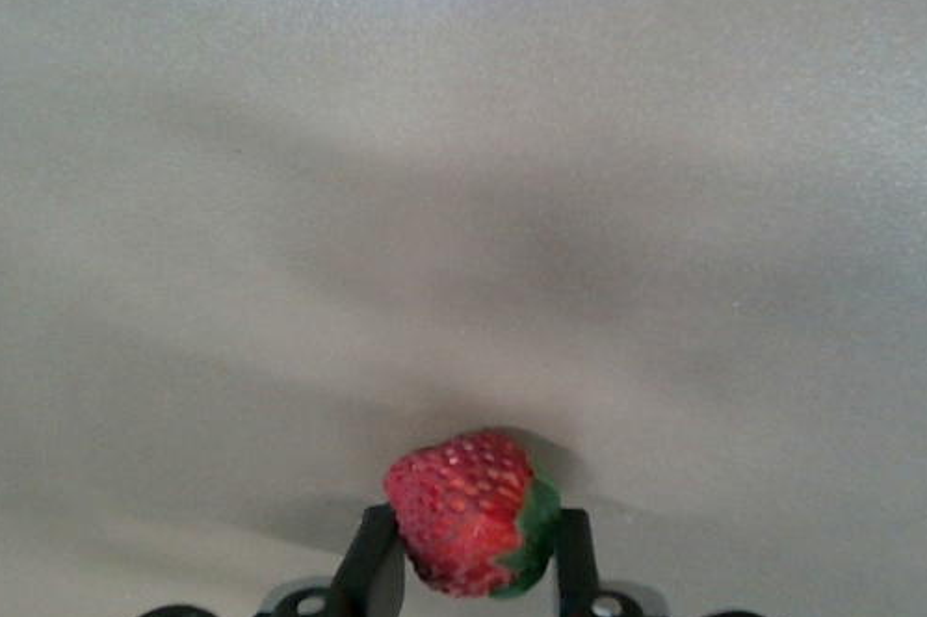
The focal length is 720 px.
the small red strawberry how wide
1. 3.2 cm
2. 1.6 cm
1.
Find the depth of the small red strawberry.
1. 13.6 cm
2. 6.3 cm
1.
